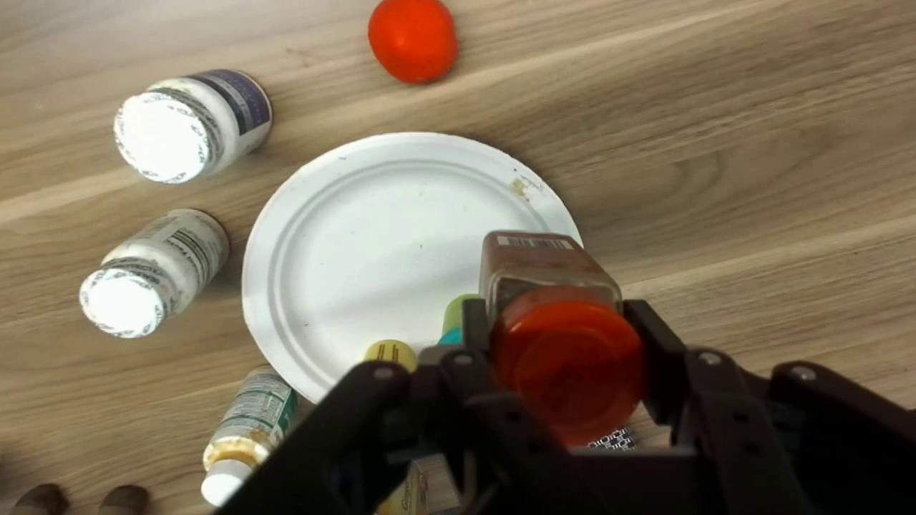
If someone blew on the bottle seen at (160, 267) from the side facing the middle of the photo, which way would it drift in the image, right or left?
left
Someone sharing the camera's viewpoint is told to glance toward the bottle seen at (160, 267). With 12 o'clock straight ahead, should they glance nearer 3 o'clock or 9 o'clock?
9 o'clock
